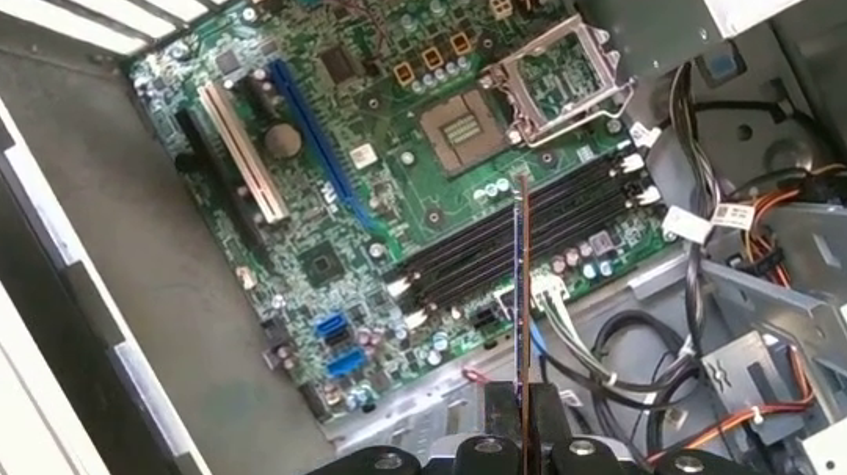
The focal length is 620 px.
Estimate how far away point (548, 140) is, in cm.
35.5
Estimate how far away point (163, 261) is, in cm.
30.8
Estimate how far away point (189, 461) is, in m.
0.219
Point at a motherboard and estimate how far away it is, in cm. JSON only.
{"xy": [348, 127], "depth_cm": 36.2}
